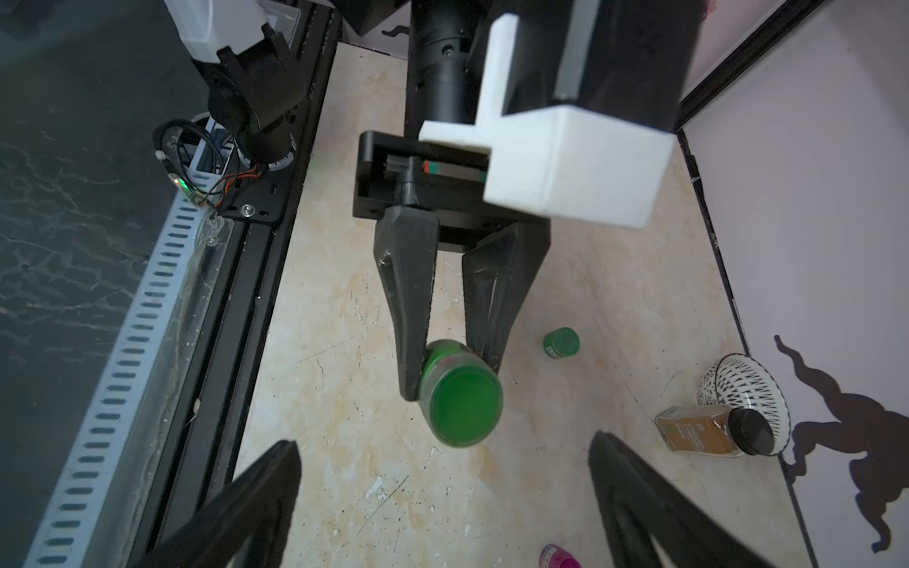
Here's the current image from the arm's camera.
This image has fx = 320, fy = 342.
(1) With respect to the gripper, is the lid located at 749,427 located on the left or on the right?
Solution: Right
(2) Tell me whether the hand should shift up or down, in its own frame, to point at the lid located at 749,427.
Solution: Down
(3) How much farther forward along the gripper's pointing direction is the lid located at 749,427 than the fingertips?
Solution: 17.6 centimeters
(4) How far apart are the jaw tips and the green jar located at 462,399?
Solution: 3.2 centimeters
